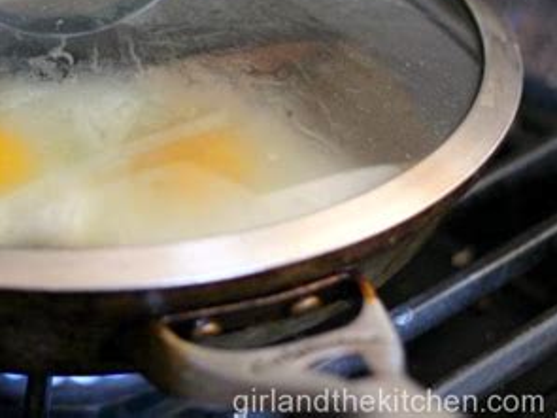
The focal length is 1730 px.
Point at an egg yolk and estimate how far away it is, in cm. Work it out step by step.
Location: (199, 157)
Endpoints: (131, 167), (248, 156)
Span in the image = √((248 − 131)² + (167 − 156)²) = 118 px
Physical span ≈ 3.7 cm
Distance = focal length × physical span ÷ span in the image = 1730 × 3.7 ÷ 118 = 54.2 cm
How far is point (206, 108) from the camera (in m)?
0.56
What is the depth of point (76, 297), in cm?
48.3
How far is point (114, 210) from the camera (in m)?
0.52
